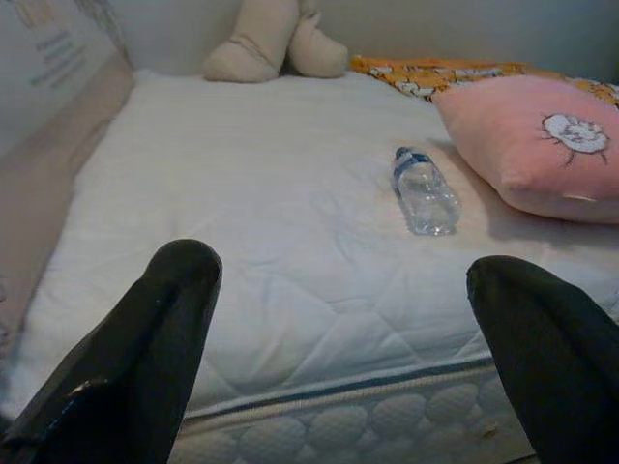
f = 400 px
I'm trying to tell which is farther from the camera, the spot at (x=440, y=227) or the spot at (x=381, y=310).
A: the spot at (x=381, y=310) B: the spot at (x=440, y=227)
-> B
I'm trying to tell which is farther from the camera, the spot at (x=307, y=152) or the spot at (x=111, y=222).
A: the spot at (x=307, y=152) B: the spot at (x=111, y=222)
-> A
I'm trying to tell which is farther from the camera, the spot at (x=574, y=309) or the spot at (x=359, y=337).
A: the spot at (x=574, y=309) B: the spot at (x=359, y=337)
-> B
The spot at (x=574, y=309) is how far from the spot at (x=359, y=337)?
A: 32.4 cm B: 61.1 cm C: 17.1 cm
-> A
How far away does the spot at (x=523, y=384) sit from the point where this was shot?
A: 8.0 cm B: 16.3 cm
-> A
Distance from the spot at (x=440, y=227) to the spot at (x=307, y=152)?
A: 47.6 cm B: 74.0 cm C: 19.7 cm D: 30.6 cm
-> D
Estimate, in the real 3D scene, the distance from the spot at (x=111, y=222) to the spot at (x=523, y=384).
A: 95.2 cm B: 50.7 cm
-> B
